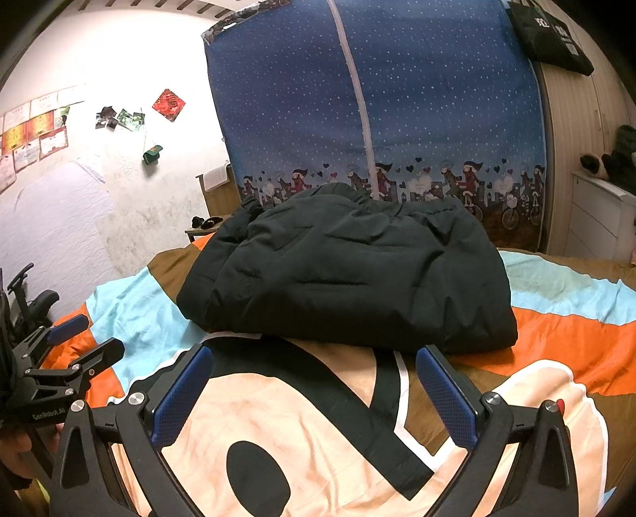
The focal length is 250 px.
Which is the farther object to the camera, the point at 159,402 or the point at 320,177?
the point at 320,177

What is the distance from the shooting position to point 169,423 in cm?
6.6

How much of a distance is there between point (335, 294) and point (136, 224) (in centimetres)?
215.6

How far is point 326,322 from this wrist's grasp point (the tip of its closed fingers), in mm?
168

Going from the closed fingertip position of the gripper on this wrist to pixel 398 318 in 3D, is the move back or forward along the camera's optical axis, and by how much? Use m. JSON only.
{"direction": "forward", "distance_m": 0.136}

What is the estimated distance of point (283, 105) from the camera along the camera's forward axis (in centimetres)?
90.9

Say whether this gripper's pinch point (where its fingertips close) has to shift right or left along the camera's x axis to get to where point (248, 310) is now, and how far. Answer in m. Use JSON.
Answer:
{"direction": "left", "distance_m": 0.091}

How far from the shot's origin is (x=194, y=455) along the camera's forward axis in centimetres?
20.9

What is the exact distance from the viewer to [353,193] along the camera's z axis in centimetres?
40.0

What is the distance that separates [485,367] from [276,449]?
0.269 metres

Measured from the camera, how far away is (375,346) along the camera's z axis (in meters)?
0.297

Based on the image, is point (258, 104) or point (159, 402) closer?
point (159, 402)

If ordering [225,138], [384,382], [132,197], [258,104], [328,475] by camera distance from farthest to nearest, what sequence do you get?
1. [132,197]
2. [225,138]
3. [258,104]
4. [384,382]
5. [328,475]

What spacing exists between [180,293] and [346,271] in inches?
11.45

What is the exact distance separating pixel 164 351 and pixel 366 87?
1059 millimetres

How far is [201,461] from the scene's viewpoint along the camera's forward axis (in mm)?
203

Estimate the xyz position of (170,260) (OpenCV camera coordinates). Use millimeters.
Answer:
(-372, -41, 557)

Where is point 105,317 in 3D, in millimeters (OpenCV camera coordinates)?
(-458, 91, 390)

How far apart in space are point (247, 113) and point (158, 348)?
3.692ft

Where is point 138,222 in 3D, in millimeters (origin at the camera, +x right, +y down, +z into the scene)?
(-1534, -472, 1709)

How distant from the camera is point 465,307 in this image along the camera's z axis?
0.842 ft

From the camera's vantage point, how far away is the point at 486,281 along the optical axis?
26.1 centimetres

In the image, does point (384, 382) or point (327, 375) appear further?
point (327, 375)

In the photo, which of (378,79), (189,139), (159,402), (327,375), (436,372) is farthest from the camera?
(189,139)

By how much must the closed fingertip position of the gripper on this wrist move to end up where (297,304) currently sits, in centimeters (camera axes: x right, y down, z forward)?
(-2.1, -0.3, 17.0)

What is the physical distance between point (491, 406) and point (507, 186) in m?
1.040

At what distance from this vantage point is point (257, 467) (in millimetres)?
200
